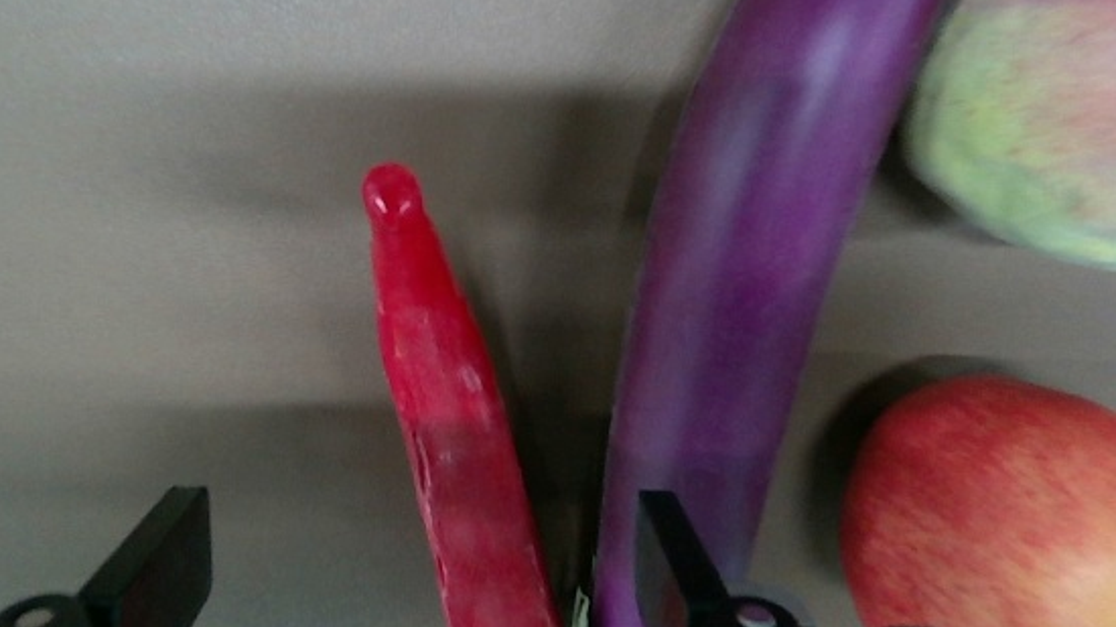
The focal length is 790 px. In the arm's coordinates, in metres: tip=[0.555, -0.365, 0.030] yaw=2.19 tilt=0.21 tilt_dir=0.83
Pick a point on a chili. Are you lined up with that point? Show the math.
Chili: pixel (457, 481)
Going straight down, the gripper lands at: (424, 464)
Error right in the picture ≈ 0.007 m
Error up in the picture ≈ -0.004 m
Picture right, in the arm's axes = (cos(yaw), sin(yaw)) = (cos(2.19), sin(2.19)) = (-0.580, 0.814)
Picture up, in the arm's axes = (-sin(yaw), cos(yaw)) = (-0.814, -0.580)
Move = error right × picture right + error up × picture up = 0.007 × (-0.580, 0.814) + (-0.004) × (-0.814, -0.580) = (-0.001, 0.008) m
Target = tip + move = (0.555, -0.365) + (-0.001, 0.008) = (0.554, -0.357) m
Distance to move = √((-0.001)² + 0.008²) = 0.008 m
Lined up (within 0.02 m)? 0.008 < 0.02, so yes
